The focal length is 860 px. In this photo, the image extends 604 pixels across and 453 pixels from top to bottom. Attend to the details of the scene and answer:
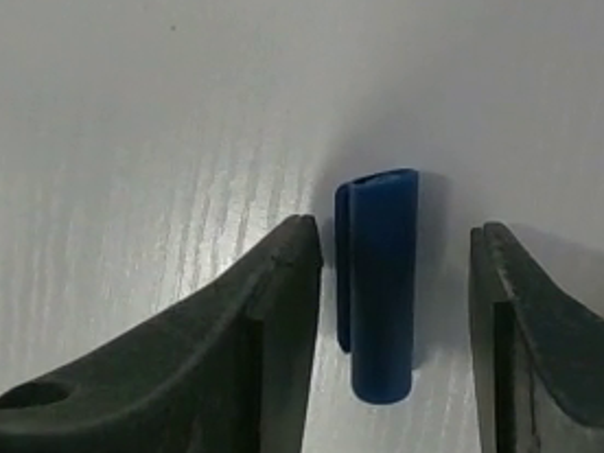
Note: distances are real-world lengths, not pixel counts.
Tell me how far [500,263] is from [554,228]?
0.104 feet

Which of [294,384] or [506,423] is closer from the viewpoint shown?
[506,423]

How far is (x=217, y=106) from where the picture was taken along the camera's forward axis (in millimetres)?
152

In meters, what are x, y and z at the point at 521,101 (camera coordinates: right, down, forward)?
(0.037, -0.021, 0.140)

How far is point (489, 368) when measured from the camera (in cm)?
12.7

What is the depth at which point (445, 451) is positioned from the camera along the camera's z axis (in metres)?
0.165

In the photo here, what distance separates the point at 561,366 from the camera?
82 millimetres

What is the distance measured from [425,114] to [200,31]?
41 mm

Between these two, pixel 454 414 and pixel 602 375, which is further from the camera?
pixel 454 414

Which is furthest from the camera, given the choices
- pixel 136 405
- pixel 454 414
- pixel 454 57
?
pixel 454 414

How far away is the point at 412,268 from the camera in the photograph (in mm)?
150

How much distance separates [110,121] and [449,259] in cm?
6.5

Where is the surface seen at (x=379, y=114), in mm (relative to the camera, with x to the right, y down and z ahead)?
(13, -19, 146)

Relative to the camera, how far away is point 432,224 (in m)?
0.150

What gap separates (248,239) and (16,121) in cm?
4.6

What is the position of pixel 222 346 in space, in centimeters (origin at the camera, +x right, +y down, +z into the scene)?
(-0.8, 1.2, 9.5)

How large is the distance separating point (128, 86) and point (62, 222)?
0.096ft

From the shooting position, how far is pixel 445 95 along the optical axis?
0.142m

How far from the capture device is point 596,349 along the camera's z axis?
0.085 metres

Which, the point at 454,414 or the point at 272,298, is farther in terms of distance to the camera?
the point at 454,414

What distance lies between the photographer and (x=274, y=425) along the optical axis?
120 millimetres

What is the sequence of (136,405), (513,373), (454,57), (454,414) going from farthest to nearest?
(454,414) → (454,57) → (513,373) → (136,405)

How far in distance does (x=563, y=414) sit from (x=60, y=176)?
0.391 ft
